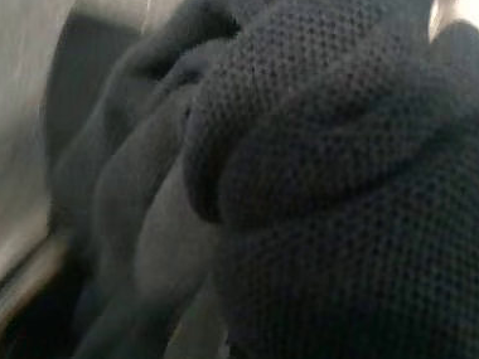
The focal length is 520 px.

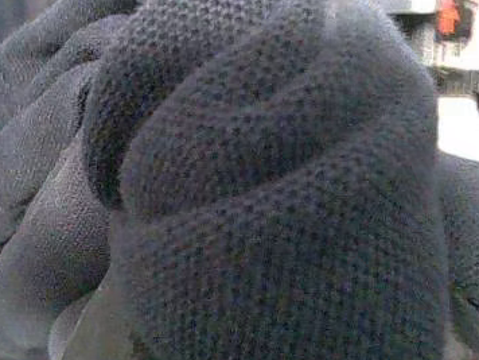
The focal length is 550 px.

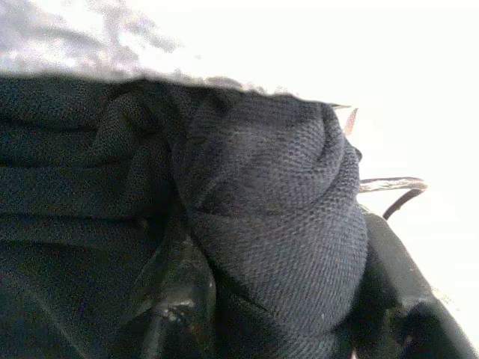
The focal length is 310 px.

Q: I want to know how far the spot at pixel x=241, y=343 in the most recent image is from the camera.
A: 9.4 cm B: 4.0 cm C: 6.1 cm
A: C: 6.1 cm
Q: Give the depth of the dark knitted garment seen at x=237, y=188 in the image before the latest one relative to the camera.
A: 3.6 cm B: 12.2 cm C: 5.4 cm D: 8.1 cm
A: C: 5.4 cm
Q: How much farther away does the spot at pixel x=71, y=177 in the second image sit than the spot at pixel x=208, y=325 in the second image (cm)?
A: 3.4 cm
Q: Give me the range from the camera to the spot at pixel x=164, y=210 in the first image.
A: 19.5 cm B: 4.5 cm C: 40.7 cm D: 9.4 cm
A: D: 9.4 cm
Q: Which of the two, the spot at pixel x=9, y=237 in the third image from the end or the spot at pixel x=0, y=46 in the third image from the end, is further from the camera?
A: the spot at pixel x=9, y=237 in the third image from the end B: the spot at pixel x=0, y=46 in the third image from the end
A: A: the spot at pixel x=9, y=237 in the third image from the end
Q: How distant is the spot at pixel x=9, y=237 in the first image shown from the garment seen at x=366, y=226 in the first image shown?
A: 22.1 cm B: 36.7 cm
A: A: 22.1 cm
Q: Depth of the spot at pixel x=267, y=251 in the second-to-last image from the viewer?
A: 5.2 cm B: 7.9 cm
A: A: 5.2 cm
